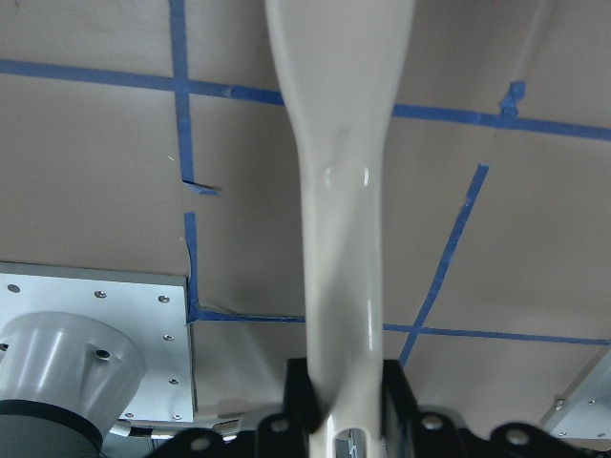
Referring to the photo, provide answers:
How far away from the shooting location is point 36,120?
0.33 m

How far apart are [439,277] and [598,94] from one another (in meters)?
0.20

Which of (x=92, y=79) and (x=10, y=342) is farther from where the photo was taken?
(x=10, y=342)

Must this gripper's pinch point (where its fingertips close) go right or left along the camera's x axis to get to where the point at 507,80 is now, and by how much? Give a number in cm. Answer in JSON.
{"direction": "right", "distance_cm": 13.1}

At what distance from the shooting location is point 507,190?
1.236 feet

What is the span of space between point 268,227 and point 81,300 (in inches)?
7.87

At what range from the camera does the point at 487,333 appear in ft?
1.62

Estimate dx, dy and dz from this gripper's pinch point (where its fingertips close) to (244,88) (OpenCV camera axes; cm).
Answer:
(-5.8, -16.0, 15.8)

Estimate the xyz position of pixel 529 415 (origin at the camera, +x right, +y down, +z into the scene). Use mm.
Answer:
(305, 255, 608)

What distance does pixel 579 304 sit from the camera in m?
0.47

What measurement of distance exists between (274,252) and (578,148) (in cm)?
26.9

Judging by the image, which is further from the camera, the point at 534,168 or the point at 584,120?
the point at 534,168

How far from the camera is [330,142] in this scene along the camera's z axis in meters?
0.11

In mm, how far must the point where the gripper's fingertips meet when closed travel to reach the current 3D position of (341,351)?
33

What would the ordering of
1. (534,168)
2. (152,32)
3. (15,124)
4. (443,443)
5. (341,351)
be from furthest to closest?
(534,168), (15,124), (152,32), (341,351), (443,443)

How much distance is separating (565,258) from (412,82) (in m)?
0.24

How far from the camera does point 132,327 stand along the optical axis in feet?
1.49

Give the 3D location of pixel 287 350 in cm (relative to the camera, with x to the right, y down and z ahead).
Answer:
(-2.3, 13.7, 50.4)

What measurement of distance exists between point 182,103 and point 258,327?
25.4cm

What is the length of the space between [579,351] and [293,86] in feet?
1.81

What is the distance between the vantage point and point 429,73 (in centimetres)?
31.4

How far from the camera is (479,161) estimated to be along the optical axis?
1.178 ft

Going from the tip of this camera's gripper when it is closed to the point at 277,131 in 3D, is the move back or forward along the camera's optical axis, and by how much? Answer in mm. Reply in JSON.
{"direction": "forward", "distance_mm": 179}

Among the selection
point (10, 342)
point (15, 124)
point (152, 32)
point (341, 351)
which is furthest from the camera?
point (10, 342)

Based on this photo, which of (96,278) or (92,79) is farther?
(96,278)

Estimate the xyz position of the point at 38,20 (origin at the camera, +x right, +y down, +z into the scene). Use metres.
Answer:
(-0.176, -0.137, 0.287)

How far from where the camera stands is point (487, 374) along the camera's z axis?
544 mm
